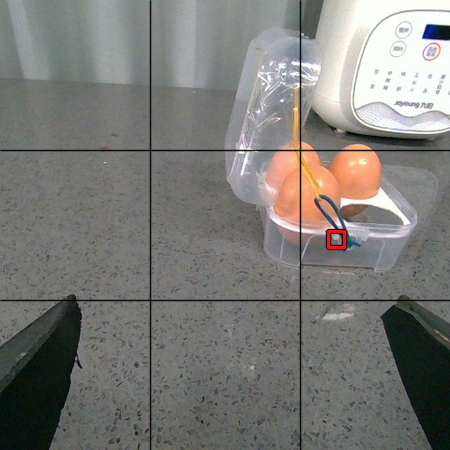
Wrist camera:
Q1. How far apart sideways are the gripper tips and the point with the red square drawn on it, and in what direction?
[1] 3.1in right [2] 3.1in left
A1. 1

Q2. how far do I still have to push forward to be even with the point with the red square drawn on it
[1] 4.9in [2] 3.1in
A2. 1

